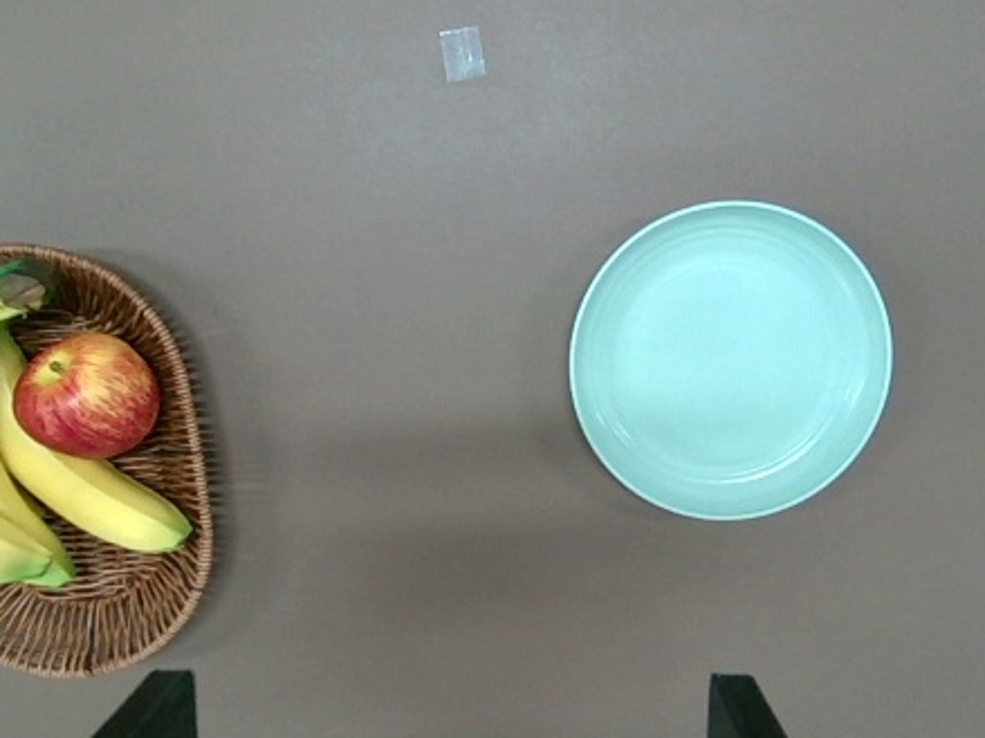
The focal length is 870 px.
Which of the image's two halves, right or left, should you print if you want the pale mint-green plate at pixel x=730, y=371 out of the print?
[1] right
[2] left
2

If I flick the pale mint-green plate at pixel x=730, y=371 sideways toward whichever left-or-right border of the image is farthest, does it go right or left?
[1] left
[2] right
1

